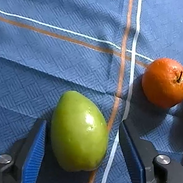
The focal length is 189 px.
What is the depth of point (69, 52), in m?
0.153
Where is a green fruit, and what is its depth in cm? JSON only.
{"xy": [78, 135], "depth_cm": 10.3}
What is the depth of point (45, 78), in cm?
14.4
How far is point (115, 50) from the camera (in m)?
0.159
